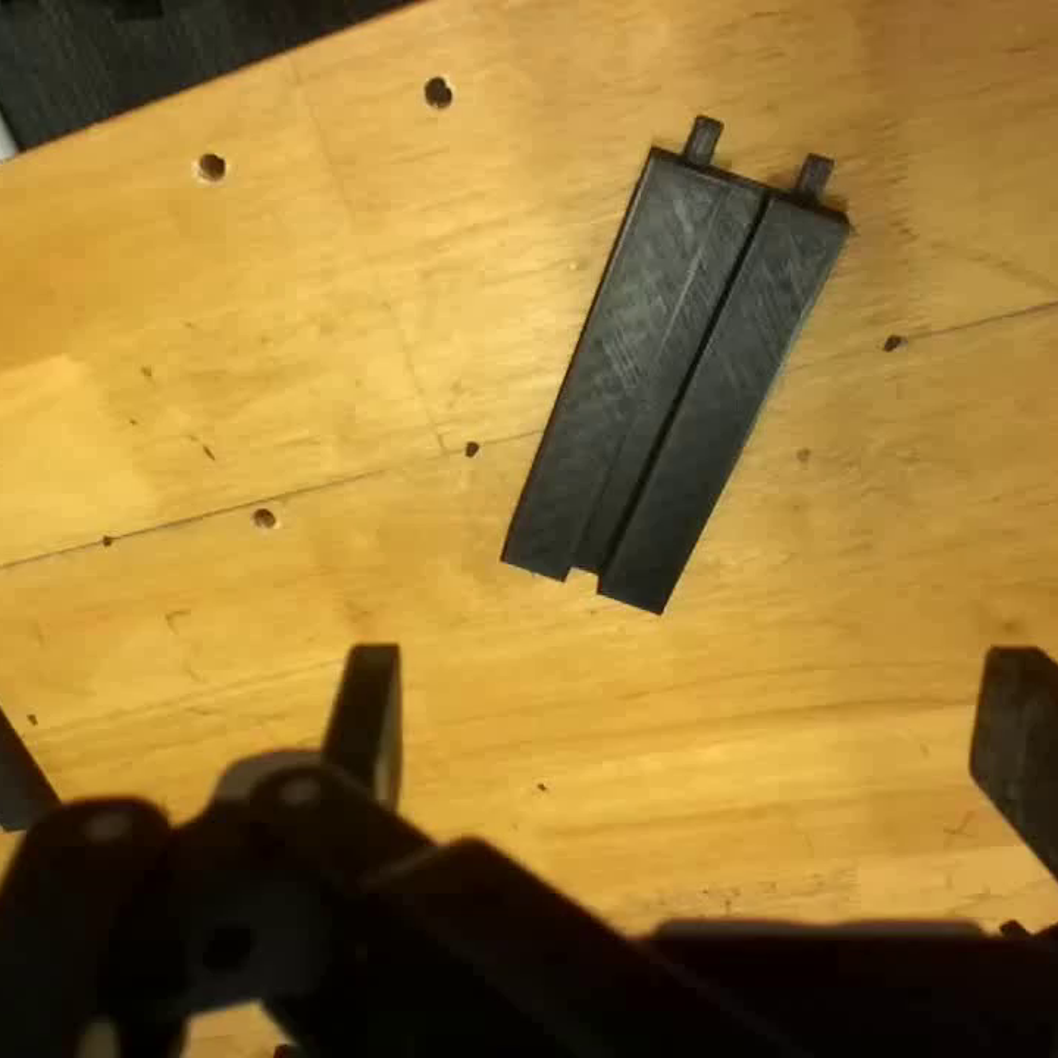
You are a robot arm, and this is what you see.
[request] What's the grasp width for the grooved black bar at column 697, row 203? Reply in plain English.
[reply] The physical width of the grooved black bar at column 697, row 203 comes out to 0.035 metres.
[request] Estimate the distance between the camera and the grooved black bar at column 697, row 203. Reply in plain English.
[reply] The grooved black bar at column 697, row 203 appears at a camera distance of 0.325 metres.
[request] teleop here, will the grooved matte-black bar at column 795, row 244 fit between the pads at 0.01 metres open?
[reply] No.
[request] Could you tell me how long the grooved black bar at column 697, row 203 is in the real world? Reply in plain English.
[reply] Tip to tip, the grooved black bar at column 697, row 203 measures about 0.151 metres.
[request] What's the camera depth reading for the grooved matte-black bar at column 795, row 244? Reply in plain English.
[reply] From the lens, the grooved matte-black bar at column 795, row 244 is about 0.324 metres away.
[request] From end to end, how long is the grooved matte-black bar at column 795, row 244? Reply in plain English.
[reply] The estimate for the length of the grooved matte-black bar at column 795, row 244 is 0.152 metres.
